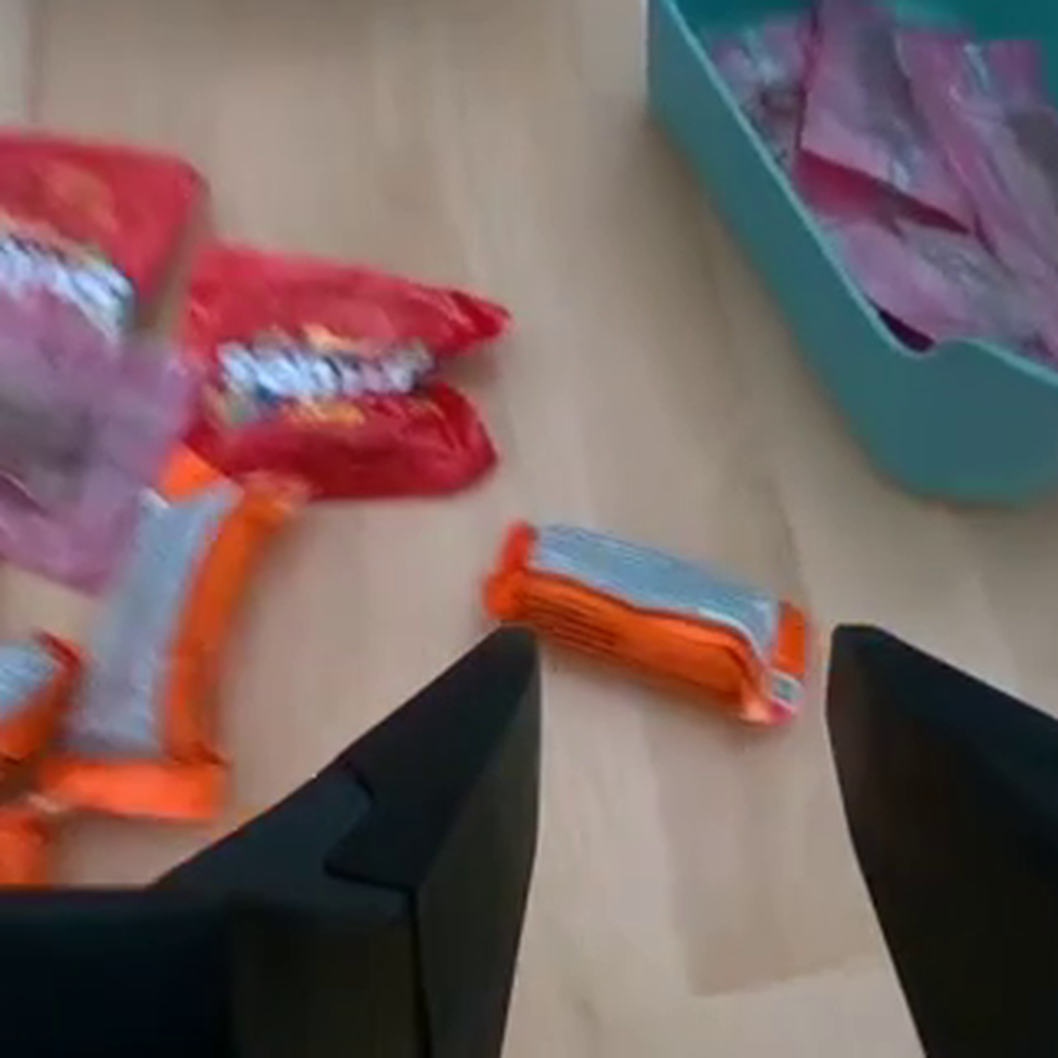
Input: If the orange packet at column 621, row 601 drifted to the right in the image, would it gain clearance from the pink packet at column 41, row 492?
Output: Yes
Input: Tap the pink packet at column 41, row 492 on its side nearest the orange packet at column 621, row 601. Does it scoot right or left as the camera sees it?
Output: Left
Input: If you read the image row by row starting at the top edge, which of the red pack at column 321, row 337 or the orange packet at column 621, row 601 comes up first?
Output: The red pack
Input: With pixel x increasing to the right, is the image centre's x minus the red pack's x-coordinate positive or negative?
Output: Positive
